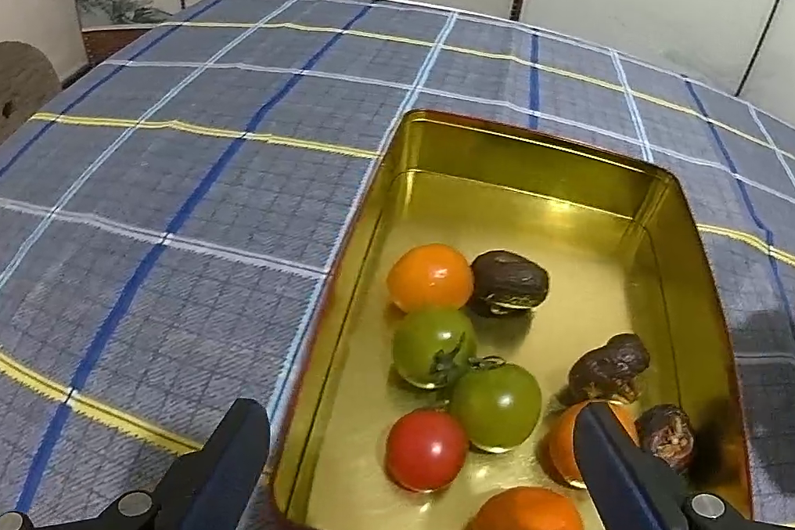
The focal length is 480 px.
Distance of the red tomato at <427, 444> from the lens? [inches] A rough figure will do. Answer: ~7 inches
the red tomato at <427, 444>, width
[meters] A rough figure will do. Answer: ~0.03 meters
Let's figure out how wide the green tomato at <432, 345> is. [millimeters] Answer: ~34 millimeters
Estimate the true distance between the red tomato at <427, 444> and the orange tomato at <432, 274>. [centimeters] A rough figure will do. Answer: ~8 centimeters
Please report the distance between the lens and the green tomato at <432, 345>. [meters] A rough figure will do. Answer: ~0.19 meters
